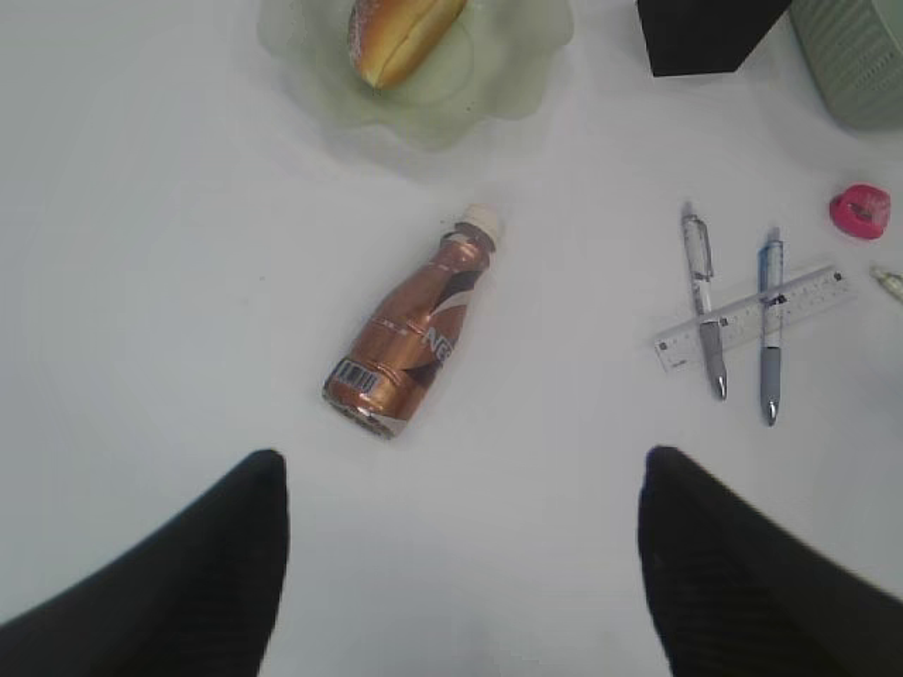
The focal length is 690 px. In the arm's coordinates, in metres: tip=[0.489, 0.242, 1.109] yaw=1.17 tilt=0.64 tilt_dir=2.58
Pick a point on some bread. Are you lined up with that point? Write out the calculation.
Bread: at (392, 34)
Where the gripper would land if lowered vertically: (395, 501)
Offset right in the image ≈ -0.013 m
Offset up in the image ≈ 0.308 m
Image right, in the arm's axes = (cos(yaw), sin(yaw)) = (cos(1.17), sin(1.17)) = (0.390, 0.921)
Image up, in the arm's axes = (-sin(yaw), cos(yaw)) = (-0.921, 0.390)
Move = offset right * image right + offset up * image up = -0.013 * (0.390, 0.921) + 0.308 * (-0.921, 0.390) = (-0.289, 0.108) m
Goal = tip + move = (0.489, 0.242) + (-0.289, 0.108) = (0.200, 0.350) m
Distance to move = sqrt((-0.289)^2 + 0.108^2) = 0.309 m
Lined up (within 0.02 m)? 0.309 >= 0.02, so no
